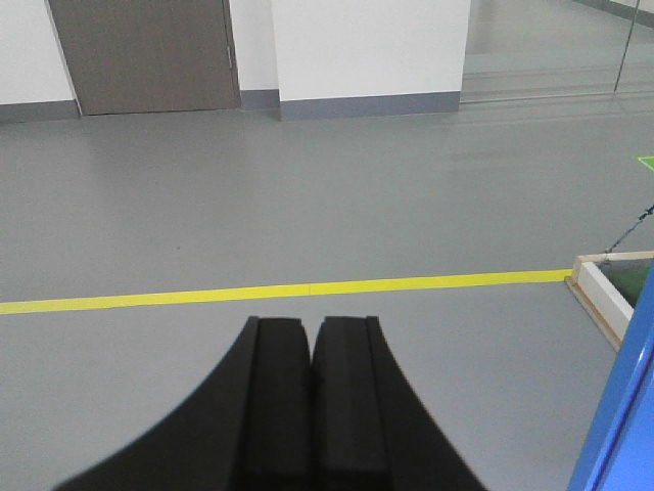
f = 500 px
The spot at (426, 274) — depth?
about 5.1 feet
which one closer to camera, the spot at (160, 319) or the spot at (139, 254)?
the spot at (160, 319)
Does the spot at (446, 182) lie farther from the camera than the spot at (277, 148)? (Y/N)
N
